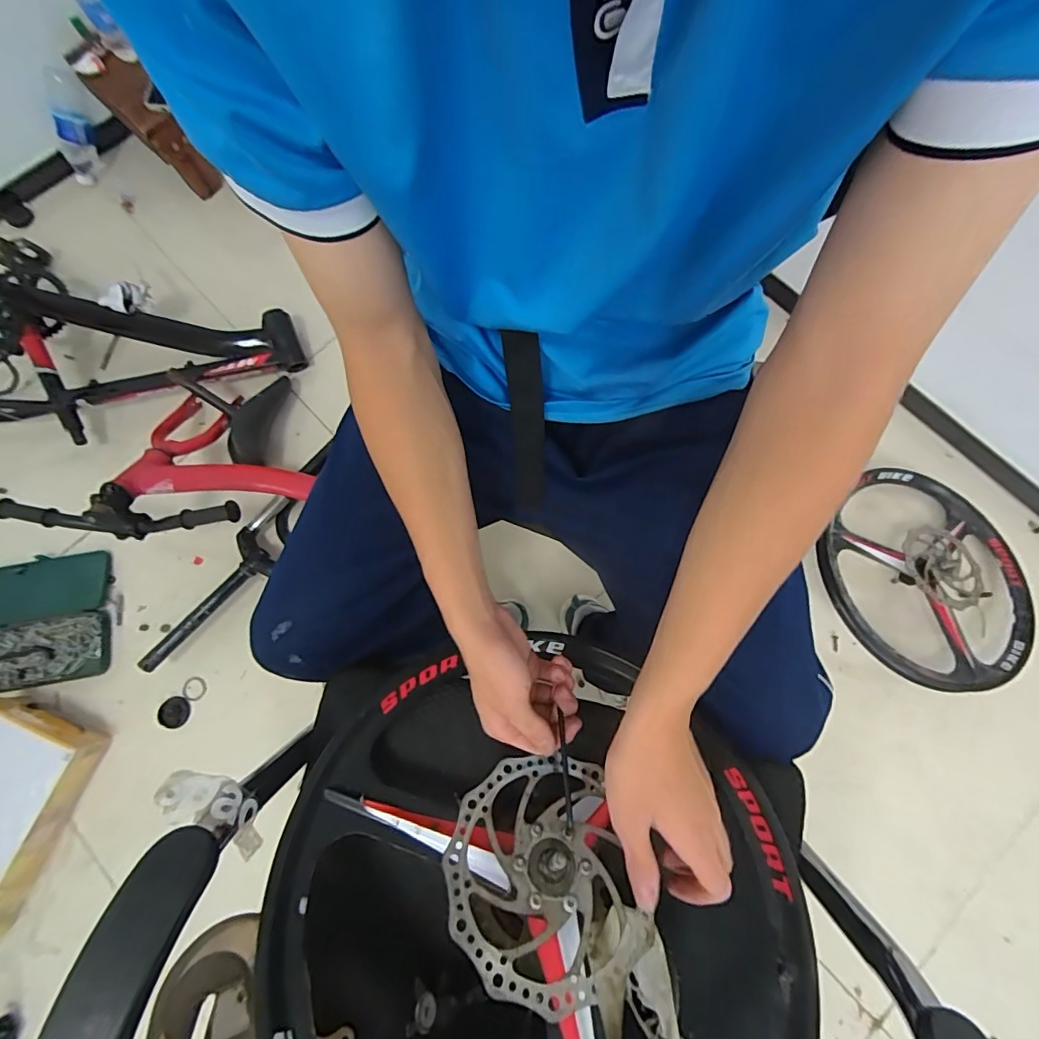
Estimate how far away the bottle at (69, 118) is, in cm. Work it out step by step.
Opposite edges: (56, 68), (89, 185)
Actual size ≈ 27.9 cm
Apparent size = sqrt((89 - 56)^2 + (185 - 68)^2) = 122 px
Focal length ≈ 490 px
Distance from the camera = focal length * actual size / apparent size = 490 * 27.9 / 122 = 112.1 cm
